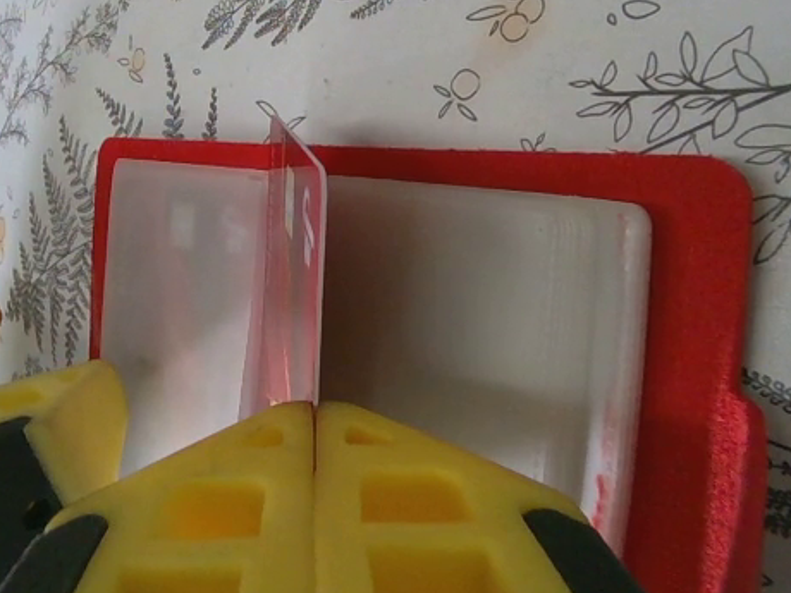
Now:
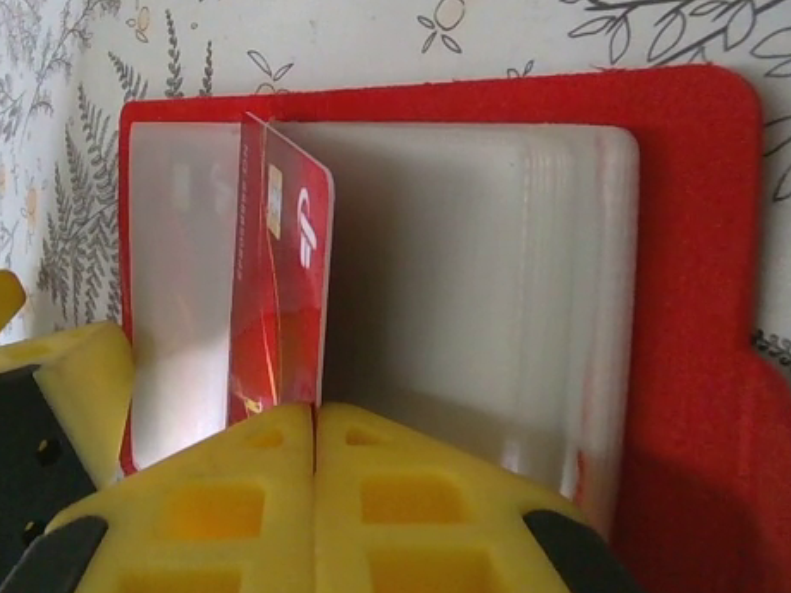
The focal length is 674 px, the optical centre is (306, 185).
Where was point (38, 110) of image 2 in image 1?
[9, 139]
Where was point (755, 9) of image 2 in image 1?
[737, 108]
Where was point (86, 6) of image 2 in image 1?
[70, 40]
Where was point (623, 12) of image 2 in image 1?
[625, 100]
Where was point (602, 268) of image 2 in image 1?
[618, 317]
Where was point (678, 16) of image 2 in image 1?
[673, 107]
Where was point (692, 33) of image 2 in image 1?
[685, 122]
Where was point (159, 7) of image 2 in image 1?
[156, 50]
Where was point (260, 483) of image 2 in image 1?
on the gripper
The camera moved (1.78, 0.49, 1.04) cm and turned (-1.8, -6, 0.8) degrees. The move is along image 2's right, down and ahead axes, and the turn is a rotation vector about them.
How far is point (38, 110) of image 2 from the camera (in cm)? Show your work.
Match in image 1: (9, 139)
Lens distortion: small
With the camera's turn undone = (9, 139) rotated by (1.8, 6, -0.8) degrees = (89, 123)
Parallax in x = 89 - 38 = 51 px
Pixels from centre = 89 - 306 = -217 px
Depth = (focal length · move right - pixels from centre · move ahead) / parallax = (674 · 1.78 - (-217) · 1.04) / 51 = (1199.72 - (-225.68)) / 51 = 1425.4 / 51 = 27.9 cm
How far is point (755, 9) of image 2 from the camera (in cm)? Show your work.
Match in image 1: (737, 108)
Lens distortion: small
With the camera's turn undone = (737, 108) rotated by (1.8, 6, -0.8) degrees = (845, 73)
Parallax in x = 845 - 755 = 90 px
Pixels from centre = 845 - 306 = 539 px
Depth = (focal length · move right - pixels from centre · move ahead) / parallax = (674 · 1.78 - 539 · 1.04) / 90 = (1199.72 - 560.56) / 90 = 639.16 / 90 = 7.1 cm
